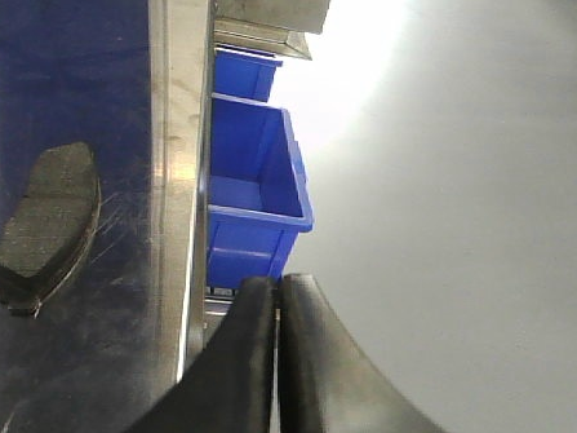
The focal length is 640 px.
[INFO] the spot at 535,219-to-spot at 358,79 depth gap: 52 cm
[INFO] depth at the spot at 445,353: 140 cm
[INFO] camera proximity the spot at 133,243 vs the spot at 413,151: the spot at 133,243
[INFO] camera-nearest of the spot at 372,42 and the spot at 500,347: the spot at 500,347
